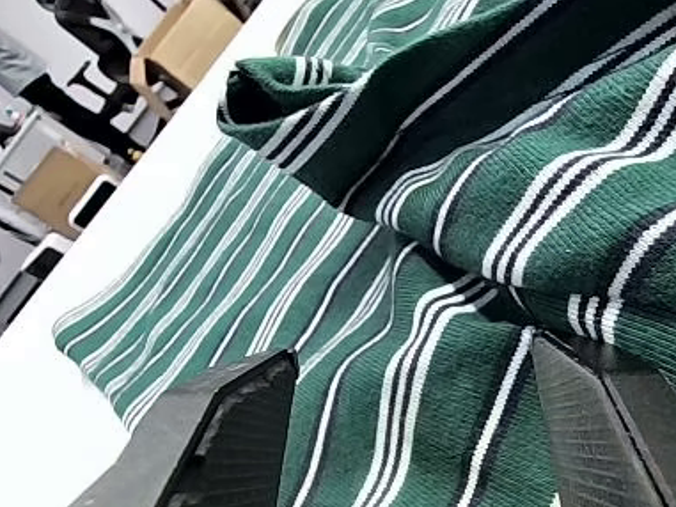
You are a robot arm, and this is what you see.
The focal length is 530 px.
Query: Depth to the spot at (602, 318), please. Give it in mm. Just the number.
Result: 90
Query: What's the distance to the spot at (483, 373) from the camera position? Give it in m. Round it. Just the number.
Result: 0.11
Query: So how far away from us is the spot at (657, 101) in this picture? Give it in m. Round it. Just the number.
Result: 0.10
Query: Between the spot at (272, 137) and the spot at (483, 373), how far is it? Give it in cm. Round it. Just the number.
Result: 7
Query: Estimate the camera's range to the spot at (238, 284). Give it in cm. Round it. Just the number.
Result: 25
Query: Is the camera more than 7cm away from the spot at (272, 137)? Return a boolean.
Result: true
